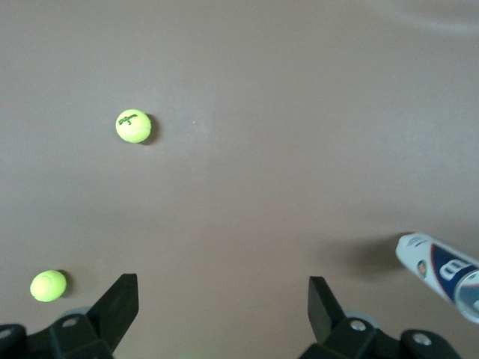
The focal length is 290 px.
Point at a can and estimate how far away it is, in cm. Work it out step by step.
Pixel: (450, 272)
Edges: (432, 289), (462, 253)
Apparent span = sqrt((462 - 432)**2 + (289 - 253)**2) = 47 px
Real span ~ 7.0 cm
Depth = focal length * real span / apparent span = 290 * 7.0 / 47 = 43.2 cm
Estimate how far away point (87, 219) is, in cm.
67.6
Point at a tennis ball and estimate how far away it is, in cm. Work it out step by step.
Pixel: (133, 123)
Edges: (116, 126), (150, 126)
Apparent span = 150 - 116 = 34 px
Real span ~ 6.8 cm
Depth = focal length * real span / apparent span = 290 * 6.8 / 34 = 58.0 cm
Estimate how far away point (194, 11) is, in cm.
60.7
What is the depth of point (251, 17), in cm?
59.4
